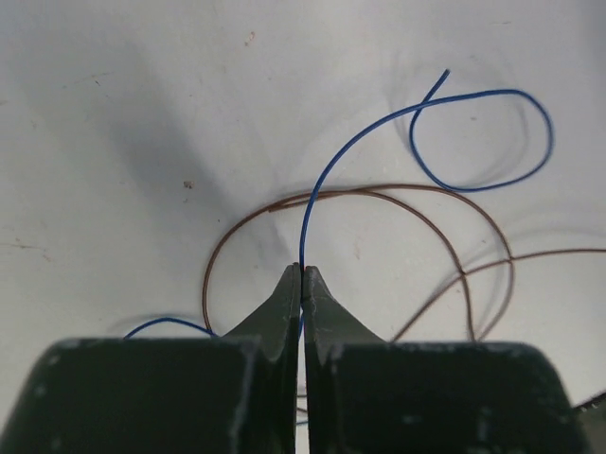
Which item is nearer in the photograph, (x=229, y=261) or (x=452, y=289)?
(x=229, y=261)

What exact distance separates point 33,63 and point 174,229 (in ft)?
0.245

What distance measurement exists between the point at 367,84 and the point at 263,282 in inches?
3.82

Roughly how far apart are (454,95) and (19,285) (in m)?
0.199

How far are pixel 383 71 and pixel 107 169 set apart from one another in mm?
116

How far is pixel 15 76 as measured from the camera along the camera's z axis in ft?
0.415

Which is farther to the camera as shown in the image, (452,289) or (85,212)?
(452,289)

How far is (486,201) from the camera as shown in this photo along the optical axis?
0.178m

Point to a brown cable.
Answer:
[379,193]

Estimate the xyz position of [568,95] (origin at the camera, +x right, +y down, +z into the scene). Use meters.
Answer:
(0.119, -0.061, 0.167)

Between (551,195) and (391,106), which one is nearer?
(391,106)

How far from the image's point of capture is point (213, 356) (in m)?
0.034

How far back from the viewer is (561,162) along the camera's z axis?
7.02 inches

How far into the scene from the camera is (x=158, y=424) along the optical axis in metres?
0.030

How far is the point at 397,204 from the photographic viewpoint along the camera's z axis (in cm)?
17.0

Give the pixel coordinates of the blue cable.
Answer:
[356, 138]

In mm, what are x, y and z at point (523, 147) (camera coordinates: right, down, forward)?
(102, -39, 172)

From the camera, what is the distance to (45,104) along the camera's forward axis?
0.429ft

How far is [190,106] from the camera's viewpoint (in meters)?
0.140
